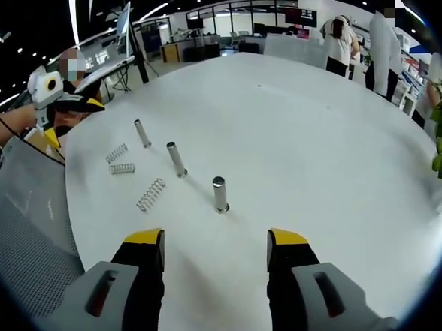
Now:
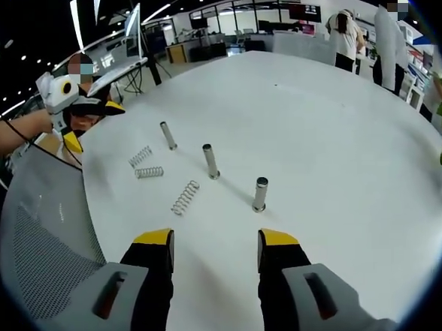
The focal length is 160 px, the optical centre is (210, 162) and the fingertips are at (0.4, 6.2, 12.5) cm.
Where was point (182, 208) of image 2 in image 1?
[147, 205]
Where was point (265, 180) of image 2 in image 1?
[222, 180]
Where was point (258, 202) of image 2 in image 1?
[219, 202]
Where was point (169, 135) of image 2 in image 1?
[143, 133]
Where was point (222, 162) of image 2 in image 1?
[190, 161]
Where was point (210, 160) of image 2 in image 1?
[176, 159]
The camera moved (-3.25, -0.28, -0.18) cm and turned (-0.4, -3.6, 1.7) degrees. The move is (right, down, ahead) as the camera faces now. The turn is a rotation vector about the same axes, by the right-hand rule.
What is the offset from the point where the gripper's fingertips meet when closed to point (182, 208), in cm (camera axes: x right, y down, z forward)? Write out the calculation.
In image 1: (147, 205)
Lens distortion: too large to triangulate
Depth ≈ 20.8 cm
Right of the camera ≈ -3.7 cm
Down from the camera ≈ 6.2 cm
Offset = (right, down, depth) − fingertips = (-3.7, 6.2, 20.8) − (0.4, 6.2, 12.5) = (-4.1, 0.0, 8.3) cm
Between the fingers? no
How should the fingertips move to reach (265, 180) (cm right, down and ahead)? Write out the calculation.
In image 1: (222, 180)
Lens distortion: too large to triangulate
Depth ≈ 14.6 cm
Right of the camera ≈ 5.3 cm
Down from the camera ≈ 1.7 cm
Offset = (right, down, depth) − fingertips = (5.3, 1.7, 14.6) − (0.4, 6.2, 12.5) = (4.9, -4.5, 2.1) cm
Between the fingers? no
